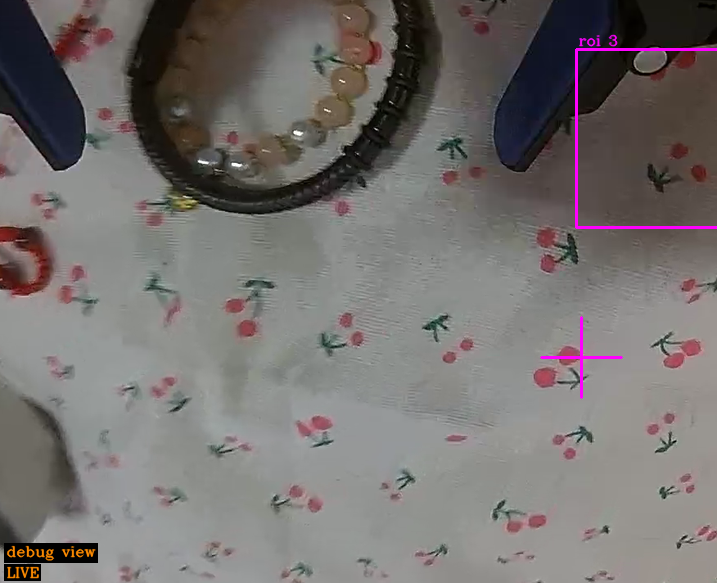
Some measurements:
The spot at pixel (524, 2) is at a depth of 0.101 meters.
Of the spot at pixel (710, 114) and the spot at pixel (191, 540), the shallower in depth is the spot at pixel (710, 114).
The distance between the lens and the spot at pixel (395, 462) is 0.156 meters.
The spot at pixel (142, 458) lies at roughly 0.163 meters from the camera.
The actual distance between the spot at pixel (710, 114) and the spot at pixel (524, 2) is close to 0.050 meters.
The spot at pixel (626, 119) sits 0.098 meters from the camera.
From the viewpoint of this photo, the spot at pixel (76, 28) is 0.117 meters away.
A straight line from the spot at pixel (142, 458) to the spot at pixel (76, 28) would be 0.147 meters long.
